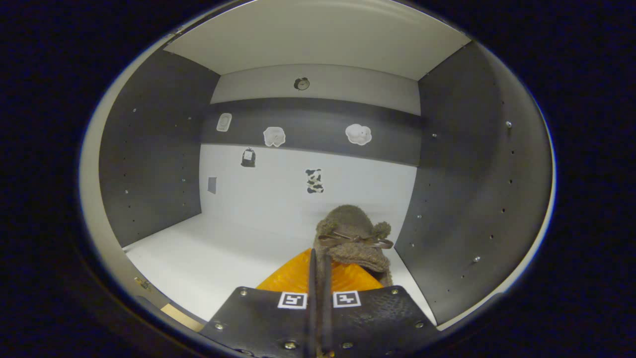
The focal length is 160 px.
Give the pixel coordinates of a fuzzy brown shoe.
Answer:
[353, 239]

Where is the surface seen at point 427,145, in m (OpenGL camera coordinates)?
(0.196, 0.078, -0.234)

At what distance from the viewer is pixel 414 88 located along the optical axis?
238mm

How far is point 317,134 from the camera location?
278mm

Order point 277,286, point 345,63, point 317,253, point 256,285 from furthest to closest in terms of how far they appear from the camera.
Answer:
1. point 345,63
2. point 256,285
3. point 317,253
4. point 277,286

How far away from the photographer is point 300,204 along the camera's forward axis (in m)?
0.305

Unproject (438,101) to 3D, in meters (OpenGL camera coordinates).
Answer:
(0.203, 0.157, -0.178)

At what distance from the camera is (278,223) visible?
31.7 cm

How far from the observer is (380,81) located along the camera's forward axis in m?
0.244

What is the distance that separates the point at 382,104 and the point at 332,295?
1.074 ft

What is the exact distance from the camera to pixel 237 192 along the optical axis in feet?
1.033

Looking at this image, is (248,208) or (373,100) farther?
(248,208)

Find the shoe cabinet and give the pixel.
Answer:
(149, 149)

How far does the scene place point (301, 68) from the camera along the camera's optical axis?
0.827 ft

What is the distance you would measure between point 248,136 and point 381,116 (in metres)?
0.266

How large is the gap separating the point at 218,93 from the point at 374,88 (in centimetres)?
36.2

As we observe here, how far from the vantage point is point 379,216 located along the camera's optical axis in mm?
295

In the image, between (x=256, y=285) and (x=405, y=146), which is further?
(x=405, y=146)

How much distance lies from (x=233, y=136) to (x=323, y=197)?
239 millimetres
